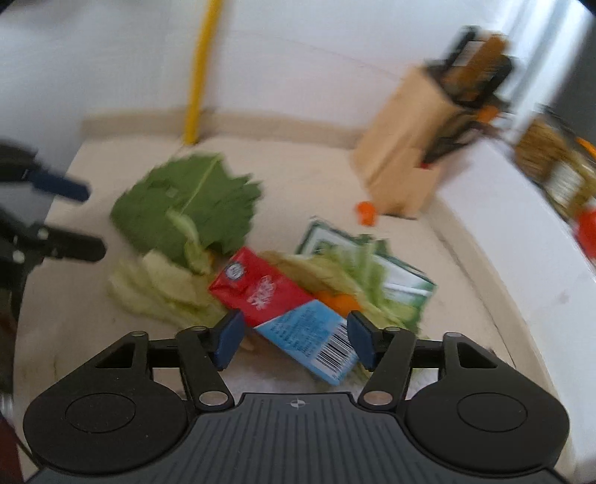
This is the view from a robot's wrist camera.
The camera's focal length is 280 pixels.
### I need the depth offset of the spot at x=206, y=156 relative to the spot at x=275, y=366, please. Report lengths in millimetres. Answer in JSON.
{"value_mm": 142}

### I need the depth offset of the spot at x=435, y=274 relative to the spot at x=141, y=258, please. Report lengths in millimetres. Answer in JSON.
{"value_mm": 117}

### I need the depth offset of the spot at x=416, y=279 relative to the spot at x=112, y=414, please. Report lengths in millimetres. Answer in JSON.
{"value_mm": 186}

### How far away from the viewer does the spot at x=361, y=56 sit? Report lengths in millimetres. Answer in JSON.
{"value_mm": 377}

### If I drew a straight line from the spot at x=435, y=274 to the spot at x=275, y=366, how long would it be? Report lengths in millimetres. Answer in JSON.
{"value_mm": 256}

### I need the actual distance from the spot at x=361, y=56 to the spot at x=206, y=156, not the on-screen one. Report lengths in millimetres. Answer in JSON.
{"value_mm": 306}

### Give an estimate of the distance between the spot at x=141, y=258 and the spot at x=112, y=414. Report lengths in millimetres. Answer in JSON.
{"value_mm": 218}

